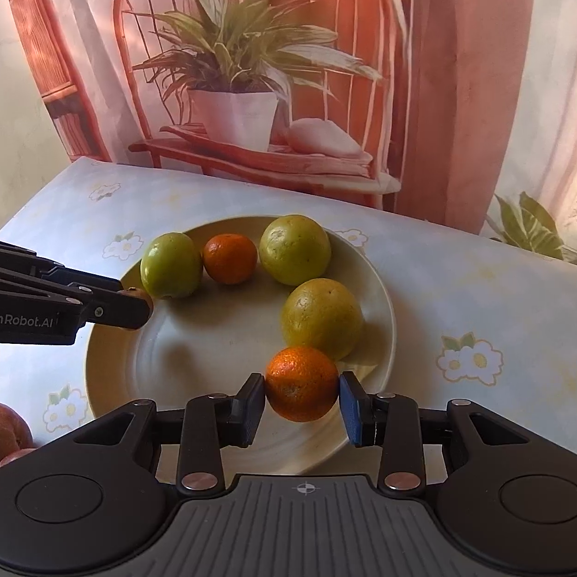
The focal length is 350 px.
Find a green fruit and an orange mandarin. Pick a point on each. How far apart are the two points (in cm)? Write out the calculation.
Green fruit: pixel (322, 319), depth ~ 17.6 cm
Orange mandarin: pixel (230, 259), depth ~ 22.9 cm
Gap in the image plane ~ 6.9 cm
Depth gap = 22.9 - 17.6 = 5.3 cm
Total distance = sqrt(gap in the image plane**2 + depth gap**2) = sqrt(6.9**2 + 5.3**2) = 8.7 cm
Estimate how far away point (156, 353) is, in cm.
21.8
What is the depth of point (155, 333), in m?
0.23
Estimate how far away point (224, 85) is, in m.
0.36
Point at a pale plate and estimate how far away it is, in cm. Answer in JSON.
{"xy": [207, 342], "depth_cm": 22.0}
